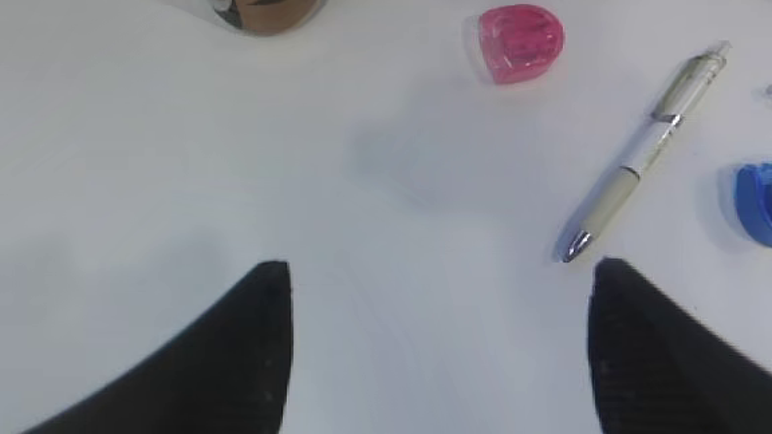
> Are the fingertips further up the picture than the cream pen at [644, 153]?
no
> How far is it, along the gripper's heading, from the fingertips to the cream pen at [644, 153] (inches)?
~7.7 in
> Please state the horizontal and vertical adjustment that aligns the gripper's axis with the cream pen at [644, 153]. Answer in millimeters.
100 mm right and 51 mm down
